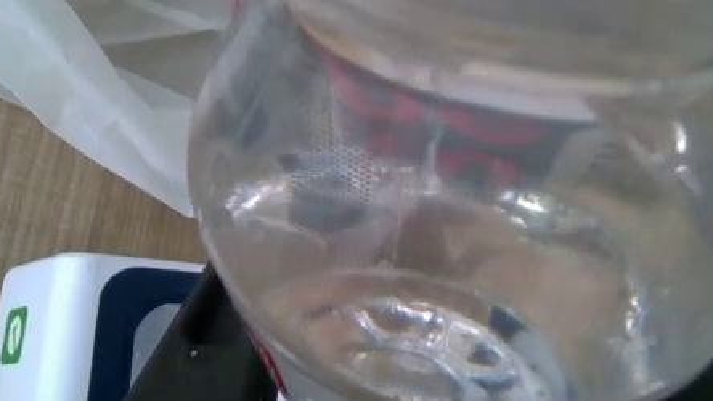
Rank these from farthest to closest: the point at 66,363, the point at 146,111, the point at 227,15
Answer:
1. the point at 227,15
2. the point at 146,111
3. the point at 66,363

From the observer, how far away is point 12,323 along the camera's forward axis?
17.6 centimetres

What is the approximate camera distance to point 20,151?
8.24 inches

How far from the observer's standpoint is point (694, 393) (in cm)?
6.9

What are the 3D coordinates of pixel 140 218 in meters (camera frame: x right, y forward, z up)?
(-0.093, 0.233, -0.008)

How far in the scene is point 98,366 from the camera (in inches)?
6.22

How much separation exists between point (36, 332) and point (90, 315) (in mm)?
19

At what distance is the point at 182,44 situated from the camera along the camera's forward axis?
0.262 m

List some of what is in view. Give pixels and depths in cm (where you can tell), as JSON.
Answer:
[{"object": "bottle", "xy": [503, 244]}, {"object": "scanner", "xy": [50, 356], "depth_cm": 15.7}, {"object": "bag", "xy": [36, 53], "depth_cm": 16.1}]

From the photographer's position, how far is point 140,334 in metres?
0.169

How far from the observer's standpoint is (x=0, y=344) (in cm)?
17.8

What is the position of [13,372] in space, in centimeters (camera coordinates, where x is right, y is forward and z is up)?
(-10.6, 16.6, -5.4)

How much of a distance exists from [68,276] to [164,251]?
73mm

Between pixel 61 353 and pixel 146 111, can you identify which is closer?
pixel 61 353

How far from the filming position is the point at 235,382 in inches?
2.97

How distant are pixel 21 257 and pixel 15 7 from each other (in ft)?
0.306

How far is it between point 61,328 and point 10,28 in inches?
3.48

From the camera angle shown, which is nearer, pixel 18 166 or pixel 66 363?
pixel 66 363
